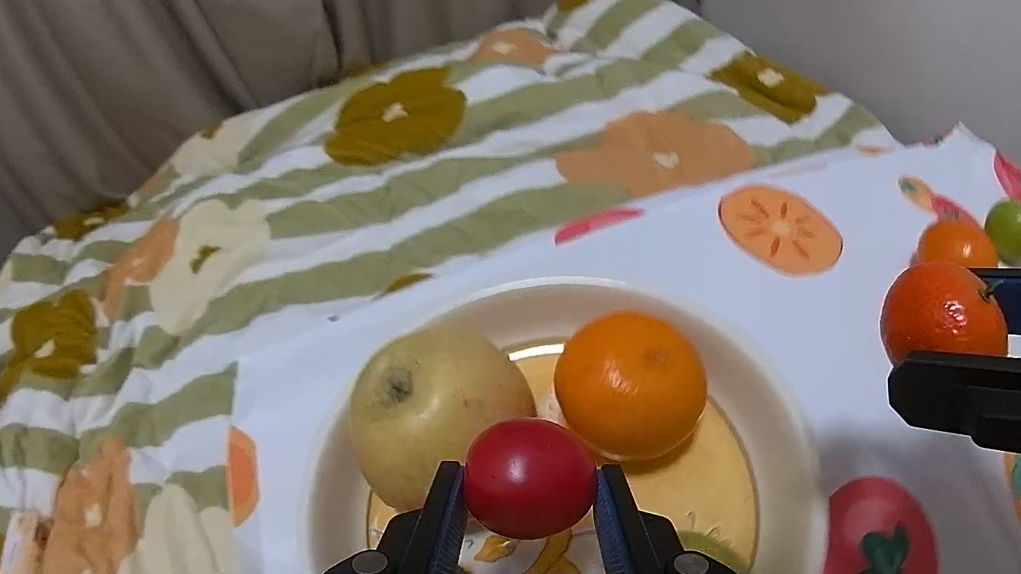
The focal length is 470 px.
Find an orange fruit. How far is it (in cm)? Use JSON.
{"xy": [630, 383], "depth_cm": 15.5}
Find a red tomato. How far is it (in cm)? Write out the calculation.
Position in the image: (528, 476)
Endpoints: (464, 478), (595, 478)
Span in pixels = 595 − 464 = 131 px
True span ≈ 3.2 cm
Depth = focal length × true span ÷ span in pixels = 470 × 3.2 ÷ 131 = 11.5 cm
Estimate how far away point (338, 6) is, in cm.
74.6
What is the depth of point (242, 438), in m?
0.218
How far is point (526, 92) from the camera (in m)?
0.649
